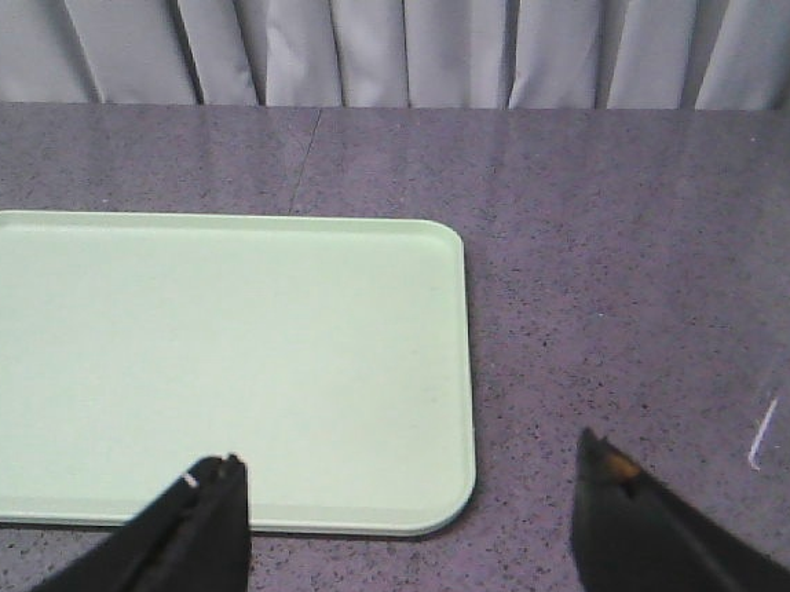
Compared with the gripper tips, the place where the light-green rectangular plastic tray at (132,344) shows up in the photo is higher.
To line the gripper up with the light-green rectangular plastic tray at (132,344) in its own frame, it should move 16.5cm left and 9.3cm down.
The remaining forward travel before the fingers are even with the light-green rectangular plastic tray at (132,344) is 28.6cm.
